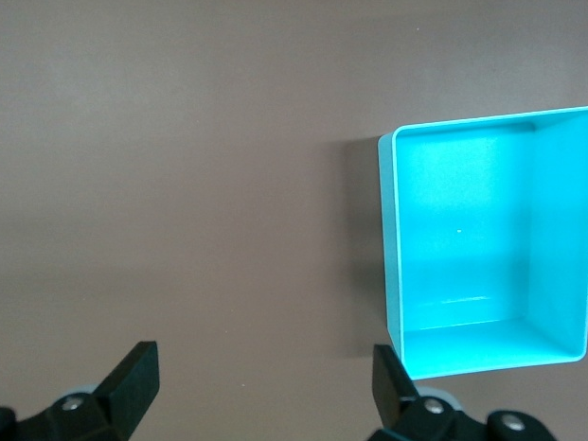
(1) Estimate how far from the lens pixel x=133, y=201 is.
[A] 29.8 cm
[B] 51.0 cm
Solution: B
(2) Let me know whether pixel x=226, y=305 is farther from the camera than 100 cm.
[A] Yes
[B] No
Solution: B
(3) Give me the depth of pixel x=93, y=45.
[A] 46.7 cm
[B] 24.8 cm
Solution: A
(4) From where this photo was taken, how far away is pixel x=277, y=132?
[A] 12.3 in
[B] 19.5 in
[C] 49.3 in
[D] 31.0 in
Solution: B
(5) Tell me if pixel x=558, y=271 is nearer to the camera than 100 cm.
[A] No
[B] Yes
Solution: B
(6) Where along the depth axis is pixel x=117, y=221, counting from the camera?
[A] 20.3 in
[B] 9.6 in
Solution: A
